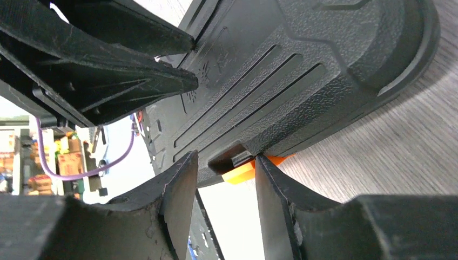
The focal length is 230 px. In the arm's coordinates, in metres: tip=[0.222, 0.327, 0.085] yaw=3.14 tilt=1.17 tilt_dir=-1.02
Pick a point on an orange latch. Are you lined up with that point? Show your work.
Orange latch: pixel (241, 173)
Going straight down, the gripper lands at: (238, 156)
Gap right in the picture ~ -0.004 m
Gap up in the picture ~ -0.012 m
Picture right, in the arm's axes = (cos(yaw), sin(yaw)) = (cos(3.14), sin(3.14)) = (-1.000, 0.002)
Picture up, in the arm's axes = (-sin(yaw), cos(yaw)) = (-0.002, -1.000)
Move = gap right * picture right + gap up * picture up = -0.004 * (-1.000, 0.002) + (-0.012) * (-0.002, -1.000) = (0.004, 0.012) m
New position = tip + move = (0.222, 0.327) + (0.004, 0.012) = (0.226, 0.339) m
Distance to move = sqrt(0.004**2 + 0.012**2) = 0.013 m
Lined up (within 0.02 m)? 0.013 < 0.02, so yes
